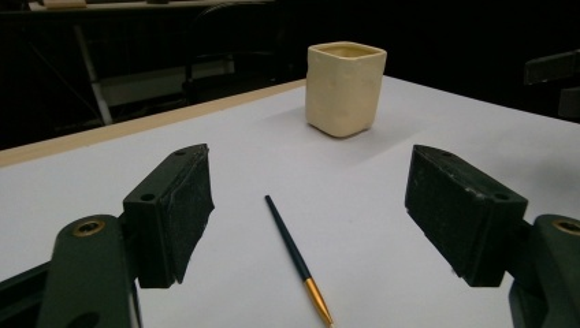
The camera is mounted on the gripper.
With one ping from a sonar on the camera, would it pick up the echo off the paintbrush before the one off the cup? -> yes
Which statement about distance from the camera is false: the paintbrush is nearer or the cup is nearer? -> the cup is nearer
